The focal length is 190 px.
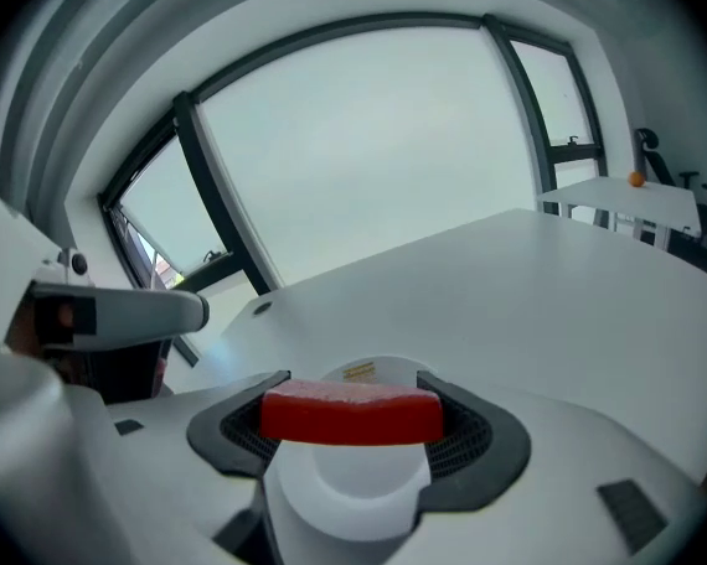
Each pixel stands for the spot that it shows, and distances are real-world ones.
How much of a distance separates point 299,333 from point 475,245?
381mm

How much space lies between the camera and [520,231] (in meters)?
0.32

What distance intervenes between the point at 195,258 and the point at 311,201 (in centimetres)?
95.5

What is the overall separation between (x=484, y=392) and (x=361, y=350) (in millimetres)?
139

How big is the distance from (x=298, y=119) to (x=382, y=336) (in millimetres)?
910

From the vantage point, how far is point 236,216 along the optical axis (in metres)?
0.72

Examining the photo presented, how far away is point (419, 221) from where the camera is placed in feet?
2.76

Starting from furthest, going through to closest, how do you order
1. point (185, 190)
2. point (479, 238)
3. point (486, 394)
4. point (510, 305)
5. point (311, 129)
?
1. point (185, 190)
2. point (311, 129)
3. point (479, 238)
4. point (510, 305)
5. point (486, 394)

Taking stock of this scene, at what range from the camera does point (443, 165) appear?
2.417 ft

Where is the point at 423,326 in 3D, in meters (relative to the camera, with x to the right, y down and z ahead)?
(0.086, 0.054, 0.219)

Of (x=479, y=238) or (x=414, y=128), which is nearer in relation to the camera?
(x=479, y=238)

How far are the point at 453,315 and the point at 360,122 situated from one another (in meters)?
0.85

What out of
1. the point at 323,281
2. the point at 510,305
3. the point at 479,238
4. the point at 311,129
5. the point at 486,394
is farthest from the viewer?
the point at 311,129

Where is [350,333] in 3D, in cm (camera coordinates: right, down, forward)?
(-0.4, 7.2, 25.7)

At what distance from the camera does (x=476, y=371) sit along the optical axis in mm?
142

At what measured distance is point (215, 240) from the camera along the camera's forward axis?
0.98 m

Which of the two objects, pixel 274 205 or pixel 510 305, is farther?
pixel 274 205

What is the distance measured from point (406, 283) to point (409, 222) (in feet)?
2.04

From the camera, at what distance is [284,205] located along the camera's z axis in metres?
0.78

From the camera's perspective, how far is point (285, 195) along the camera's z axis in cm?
76.6

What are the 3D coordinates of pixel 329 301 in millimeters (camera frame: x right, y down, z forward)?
(-47, 38, 364)

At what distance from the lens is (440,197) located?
0.80 metres
